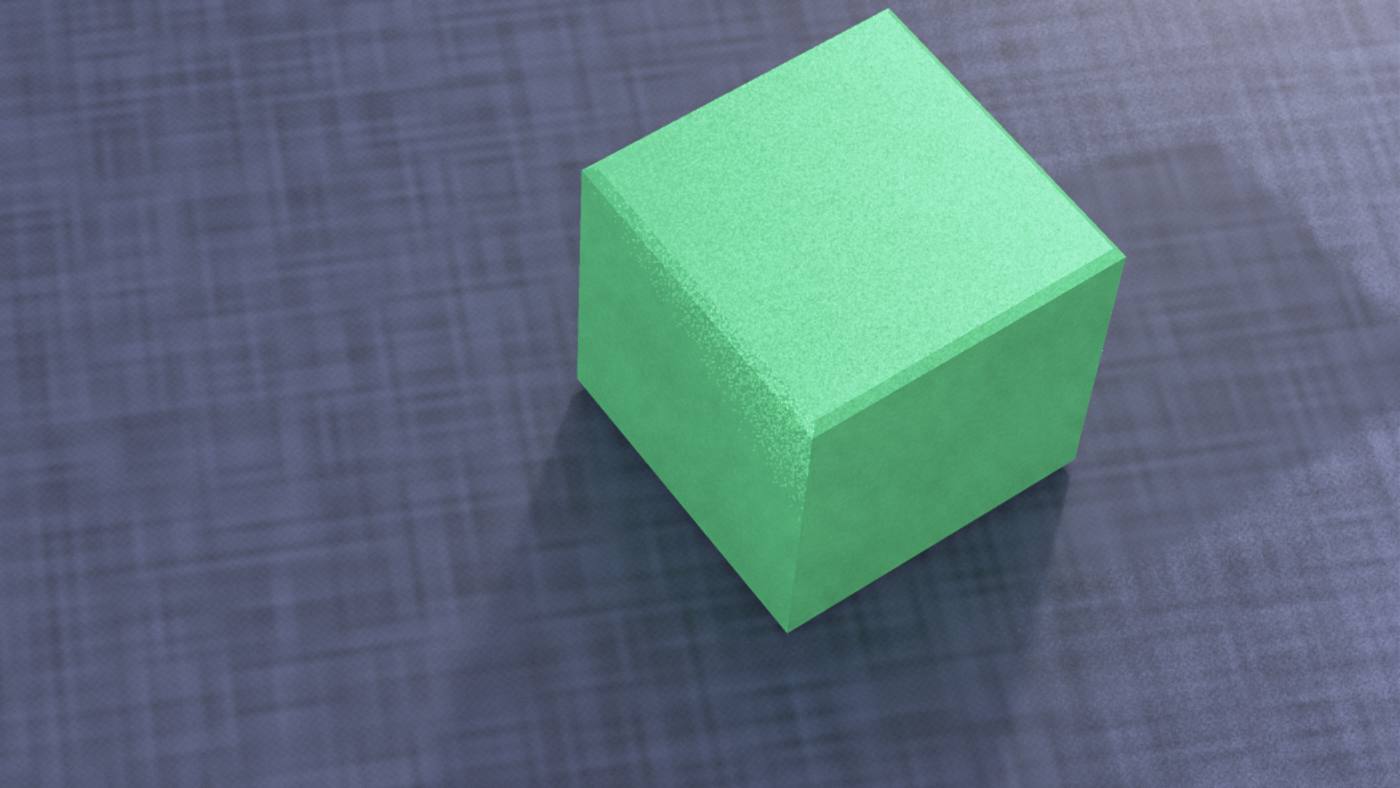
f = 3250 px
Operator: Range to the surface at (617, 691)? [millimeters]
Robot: About 398 mm from the camera.
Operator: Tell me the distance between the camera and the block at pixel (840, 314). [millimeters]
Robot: 375 mm, roughly.
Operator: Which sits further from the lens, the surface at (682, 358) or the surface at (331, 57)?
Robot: The surface at (331, 57) is further away.
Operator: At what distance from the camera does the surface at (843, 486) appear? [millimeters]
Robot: Approximately 381 mm.
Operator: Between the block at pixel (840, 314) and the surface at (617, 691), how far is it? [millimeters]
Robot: It's about 58 mm.
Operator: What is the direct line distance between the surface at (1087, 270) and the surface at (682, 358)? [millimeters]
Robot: Estimated: 49 mm.
